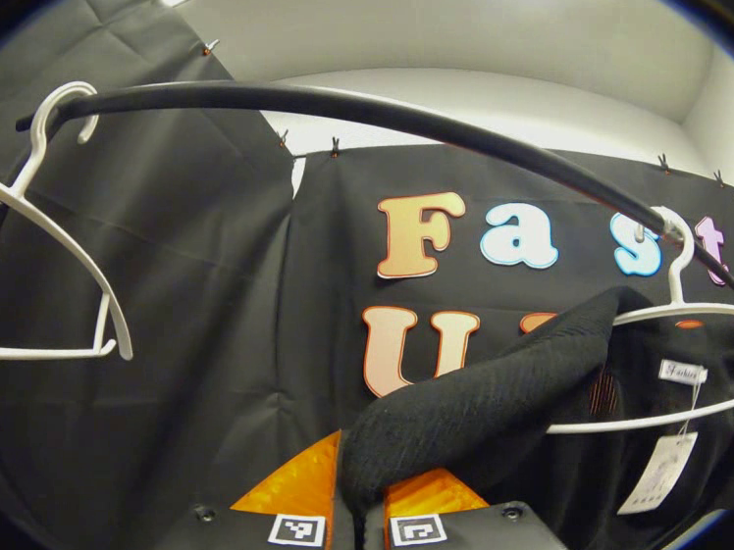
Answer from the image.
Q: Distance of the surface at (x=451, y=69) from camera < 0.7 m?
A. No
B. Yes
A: A
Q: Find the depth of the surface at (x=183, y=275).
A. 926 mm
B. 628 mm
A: B
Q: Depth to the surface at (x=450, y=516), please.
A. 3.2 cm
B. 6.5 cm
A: B
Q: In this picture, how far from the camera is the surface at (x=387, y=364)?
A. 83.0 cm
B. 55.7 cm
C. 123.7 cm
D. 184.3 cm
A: A
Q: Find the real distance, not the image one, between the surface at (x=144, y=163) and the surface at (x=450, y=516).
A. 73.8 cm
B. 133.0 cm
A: A
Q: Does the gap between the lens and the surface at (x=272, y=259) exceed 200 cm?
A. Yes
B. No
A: B
